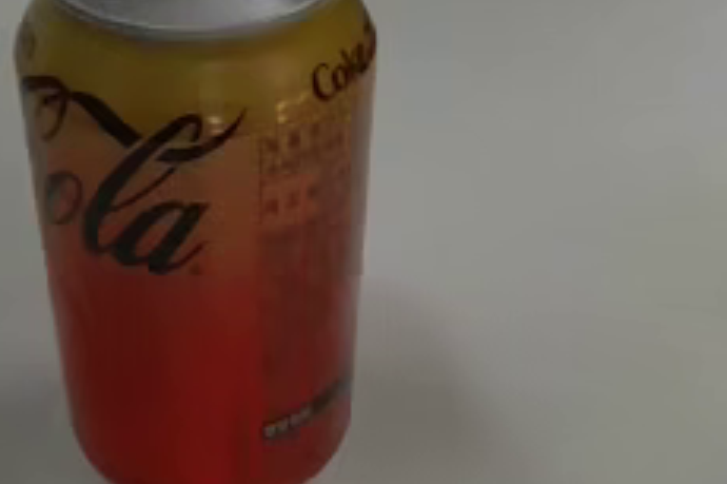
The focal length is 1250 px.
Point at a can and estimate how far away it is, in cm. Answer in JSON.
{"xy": [197, 118], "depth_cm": 20.0}
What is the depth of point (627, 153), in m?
0.382
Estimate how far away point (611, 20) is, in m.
0.444
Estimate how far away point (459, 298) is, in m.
0.331
